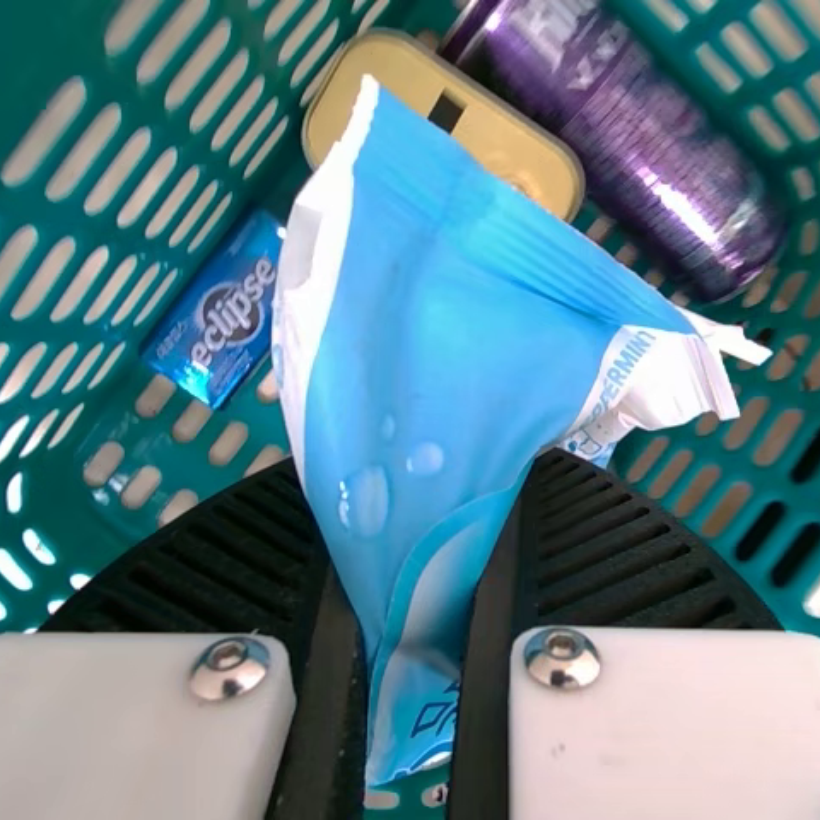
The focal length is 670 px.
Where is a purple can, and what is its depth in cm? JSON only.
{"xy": [655, 154], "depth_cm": 25.3}
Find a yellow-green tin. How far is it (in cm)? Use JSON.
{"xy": [451, 111], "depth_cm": 24.0}
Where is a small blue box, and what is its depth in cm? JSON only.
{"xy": [219, 315], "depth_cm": 26.1}
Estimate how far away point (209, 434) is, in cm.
28.9
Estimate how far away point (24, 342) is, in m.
0.183
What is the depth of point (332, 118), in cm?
23.2
